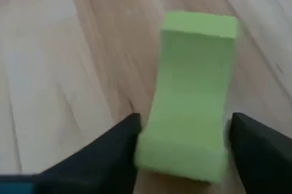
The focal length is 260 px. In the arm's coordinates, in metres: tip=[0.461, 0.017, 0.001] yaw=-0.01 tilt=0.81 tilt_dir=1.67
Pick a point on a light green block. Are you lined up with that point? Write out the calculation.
Light green block: at (189, 99)
Going straight down, the gripper lands at: (187, 123)
Gap right in the picture ≈ 0.001 m
Gap up in the picture ≈ 0.006 m
Picture right, in the arm's axes = (cos(yaw), sin(yaw)) = (cos(-0.01), sin(-0.01)) = (1.000, -0.010)
Picture up, in the arm's axes = (-sin(yaw), cos(yaw)) = (0.010, 1.000)
Move = gap right × picture right + gap up × picture up = 0.001 × (1.000, -0.010) + 0.006 × (0.010, 1.000) = (0.001, 0.006) m
Goal = tip + move = (0.461, 0.017) + (0.001, 0.006) = (0.462, 0.023) m
Length of the move = √(0.001² + 0.006²) = 0.006 m
Lined up (within 0.02 m)? 0.006 < 0.02, so yes
